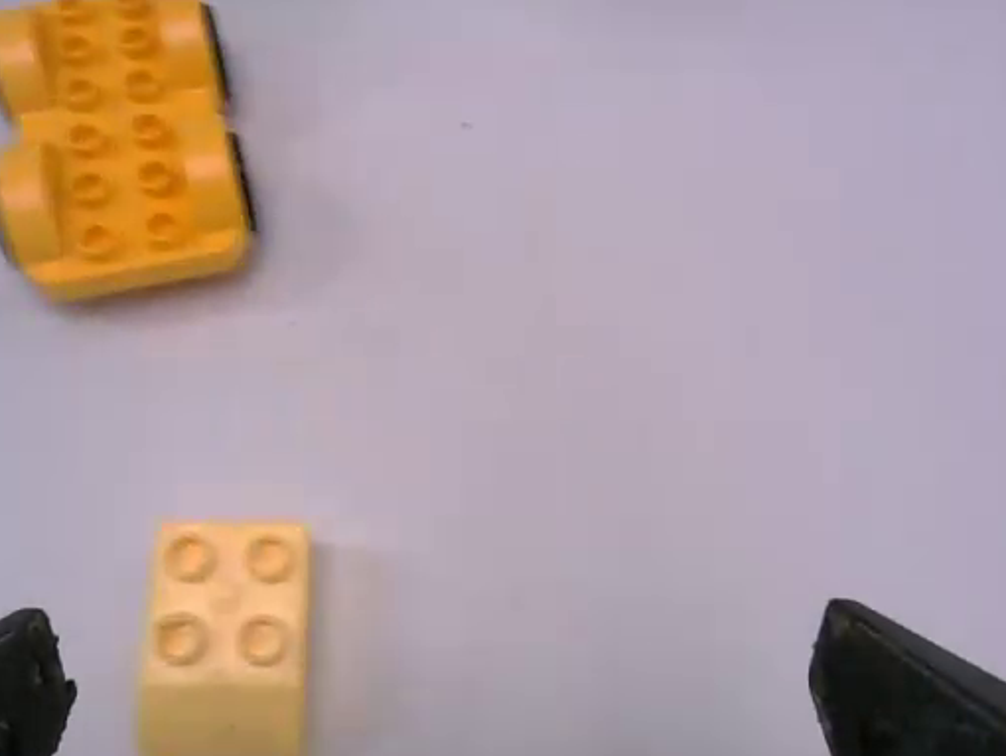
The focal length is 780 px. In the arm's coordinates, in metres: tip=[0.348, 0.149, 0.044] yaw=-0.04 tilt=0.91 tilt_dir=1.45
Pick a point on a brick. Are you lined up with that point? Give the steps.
Brick: at (225, 656)
Spot straight below the gripper: (404, 692)
Offset right in the image ≈ -0.035 m
Offset up in the image ≈ 0.006 m
Image right, in the arm's axes = (cos(yaw), sin(yaw)) = (cos(-0.04), sin(-0.04)) = (0.999, -0.040)
Image up, in the arm's axes = (-sin(yaw), cos(yaw)) = (0.040, 0.999)
Move = offset right * image right + offset up * image up = -0.035 * (0.999, -0.040) + 0.006 * (0.040, 0.999) = (-0.035, 0.007) m
New position = tip + move = (0.348, 0.149) + (-0.035, 0.007) = (0.313, 0.156) m
Length of the move = sqrt((-0.035)^2 + 0.007^2) = 0.036 m
Lined up (within 0.02 m)? 0.036 >= 0.02, so no
